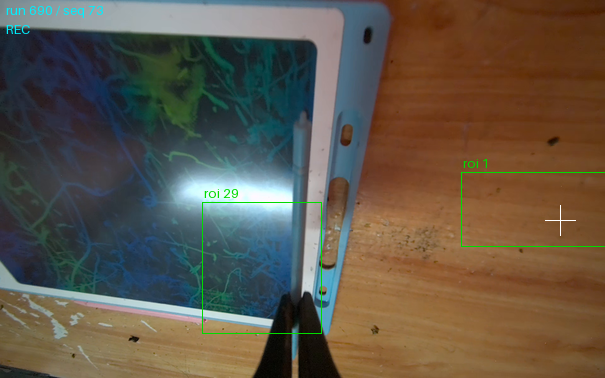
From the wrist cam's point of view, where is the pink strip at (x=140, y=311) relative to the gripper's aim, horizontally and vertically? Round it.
left by 13 centimeters and down by 8 centimeters

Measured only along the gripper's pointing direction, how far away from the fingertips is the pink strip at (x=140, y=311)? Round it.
about 5 centimeters

